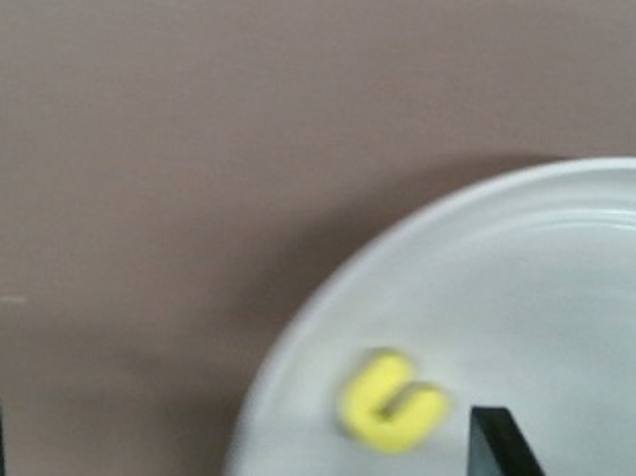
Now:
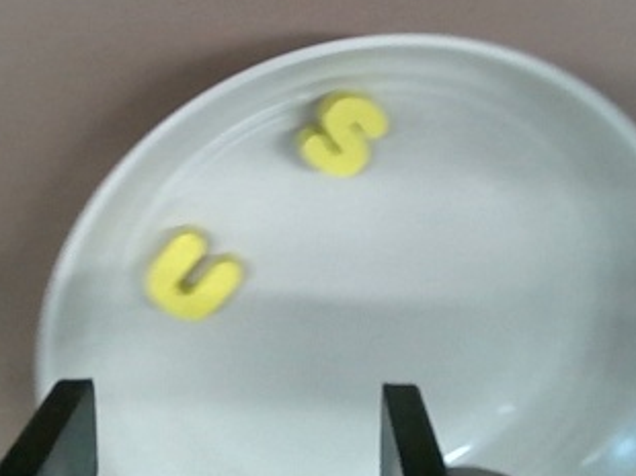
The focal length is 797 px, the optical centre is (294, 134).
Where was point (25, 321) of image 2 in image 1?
[208, 438]
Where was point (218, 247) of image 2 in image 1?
[422, 373]
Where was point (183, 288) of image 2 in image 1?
[382, 415]
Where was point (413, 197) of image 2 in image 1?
[635, 338]
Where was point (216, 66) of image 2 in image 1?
[431, 182]
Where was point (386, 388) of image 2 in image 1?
on the gripper
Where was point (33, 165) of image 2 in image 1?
[237, 271]
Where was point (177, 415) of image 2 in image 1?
out of view
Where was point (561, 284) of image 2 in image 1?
out of view
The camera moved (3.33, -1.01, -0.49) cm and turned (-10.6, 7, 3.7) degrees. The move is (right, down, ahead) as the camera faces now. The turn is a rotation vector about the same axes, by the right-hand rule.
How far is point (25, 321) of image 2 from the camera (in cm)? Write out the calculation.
Same point in image 1: (208, 438)
Lens distortion: small
Corrected for the turn = (208, 438) rotated by (10.6, -7, -3.7) degrees = (129, 290)
Shift in x = 129 - 25 = 104 px
Pixels from centre = 129 - 294 = -165 px
Depth = (focal length × move right - pixels from centre × move ahead) / shift = (797 × 3.33 - (-165) × (-0.49)) / 104 = (2654.01 - 80.85) / 104 = 2573.16 / 104 = 24.7 cm
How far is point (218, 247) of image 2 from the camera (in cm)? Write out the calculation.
Same point in image 1: (422, 373)
Lens distortion: small
Corrected for the turn = (422, 373) rotated by (10.6, -7, -3.7) degrees = (330, 212)
Shift in x = 330 - 218 = 112 px
Pixels from centre = 330 - 294 = 36 px
Depth = (focal length × move right - pixels from centre × move ahead) / shift = (797 × 3.33 - 36 × (-0.49)) / 112 = (2654.01 - (-17.64)) / 112 = 2671.65 / 112 = 23.9 cm
